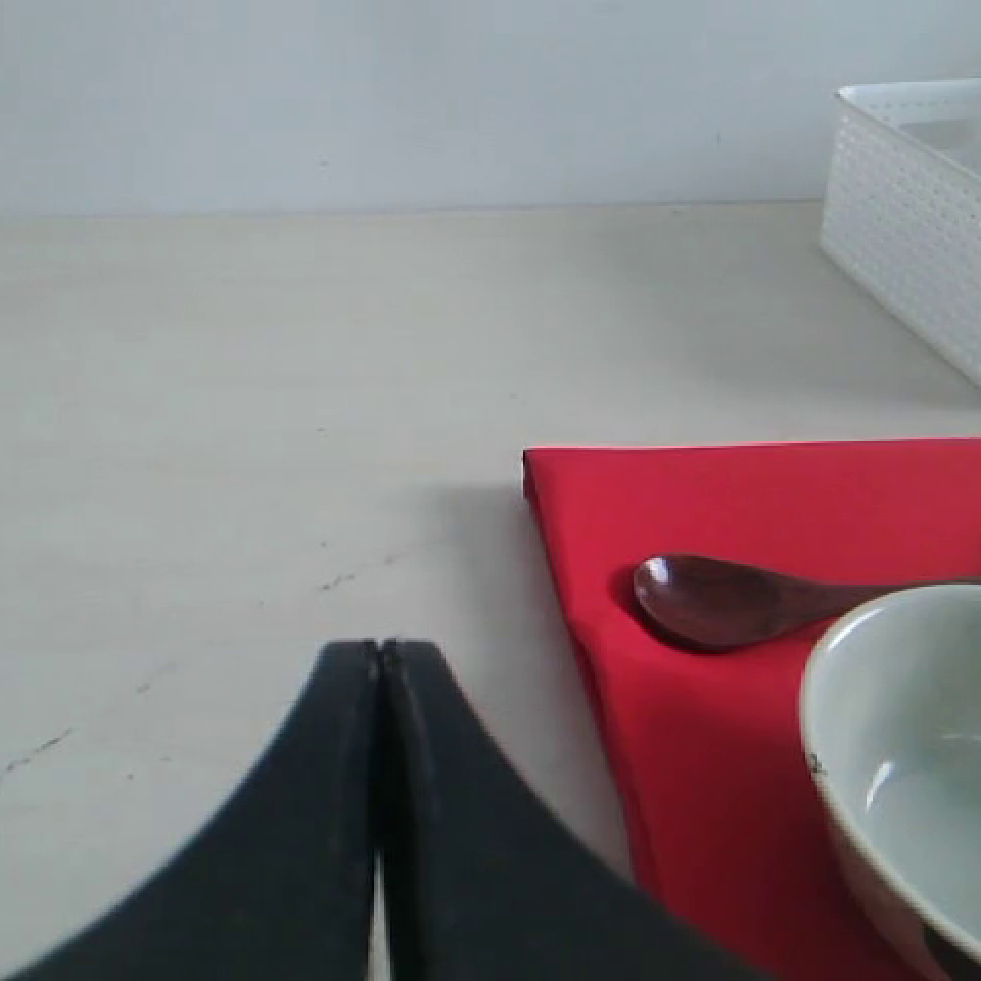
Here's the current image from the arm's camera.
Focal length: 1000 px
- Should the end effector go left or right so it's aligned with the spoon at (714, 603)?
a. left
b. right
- b.
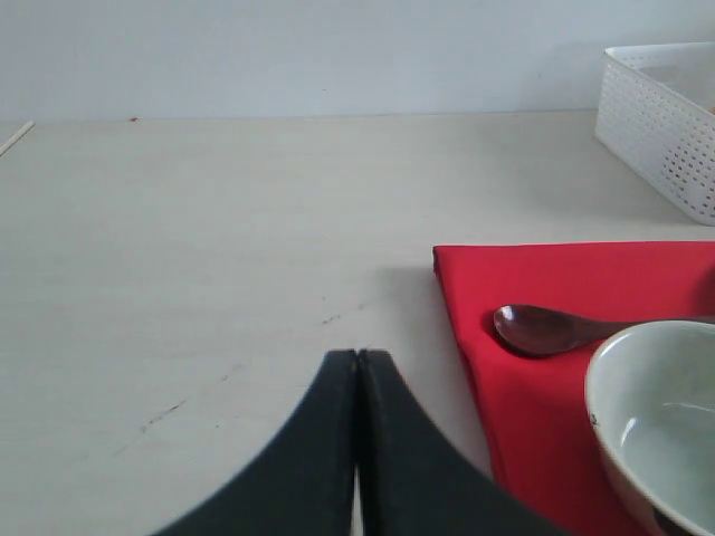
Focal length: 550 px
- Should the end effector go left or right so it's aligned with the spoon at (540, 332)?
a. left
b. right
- b.
